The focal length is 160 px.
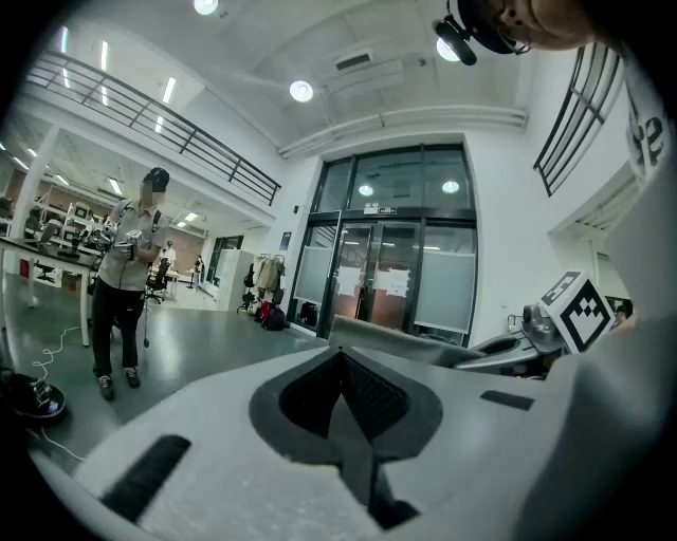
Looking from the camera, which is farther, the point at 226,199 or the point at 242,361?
the point at 226,199

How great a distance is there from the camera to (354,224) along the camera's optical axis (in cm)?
334.3

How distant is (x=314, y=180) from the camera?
13.129 ft

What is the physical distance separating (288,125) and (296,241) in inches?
137.19

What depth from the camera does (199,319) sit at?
2.35 metres

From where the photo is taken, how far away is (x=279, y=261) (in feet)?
11.45

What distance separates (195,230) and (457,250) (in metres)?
10.06

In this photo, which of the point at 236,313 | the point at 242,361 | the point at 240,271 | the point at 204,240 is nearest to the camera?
the point at 242,361

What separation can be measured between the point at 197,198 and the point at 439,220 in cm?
532.3

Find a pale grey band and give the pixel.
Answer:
(414, 346)

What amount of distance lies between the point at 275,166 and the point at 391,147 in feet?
11.36

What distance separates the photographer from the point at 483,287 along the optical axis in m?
1.79

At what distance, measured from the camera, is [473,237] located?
7.196 ft

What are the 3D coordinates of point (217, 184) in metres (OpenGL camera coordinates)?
(-2.604, 1.823, -2.719)

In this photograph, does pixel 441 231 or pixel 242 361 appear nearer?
pixel 242 361

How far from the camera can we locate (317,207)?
4.12 m

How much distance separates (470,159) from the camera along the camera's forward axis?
7.167 feet

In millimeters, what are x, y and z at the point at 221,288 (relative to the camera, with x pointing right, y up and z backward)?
(-3529, -641, -4191)
